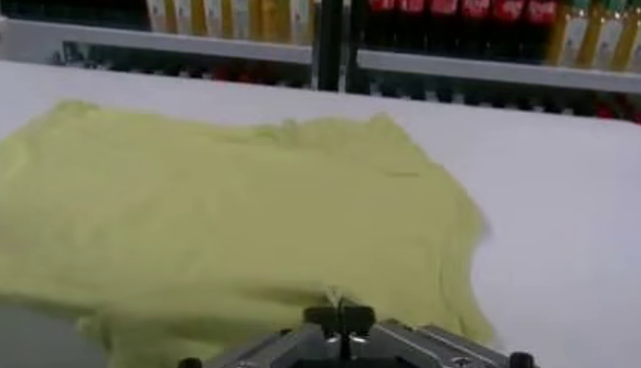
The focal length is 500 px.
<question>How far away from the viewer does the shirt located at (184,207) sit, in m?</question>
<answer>0.455</answer>
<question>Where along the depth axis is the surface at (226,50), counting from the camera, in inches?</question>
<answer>49.3</answer>
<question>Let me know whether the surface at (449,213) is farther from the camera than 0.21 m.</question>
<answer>Yes</answer>
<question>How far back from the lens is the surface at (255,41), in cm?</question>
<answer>125.6</answer>
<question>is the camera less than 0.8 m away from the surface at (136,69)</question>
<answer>No</answer>
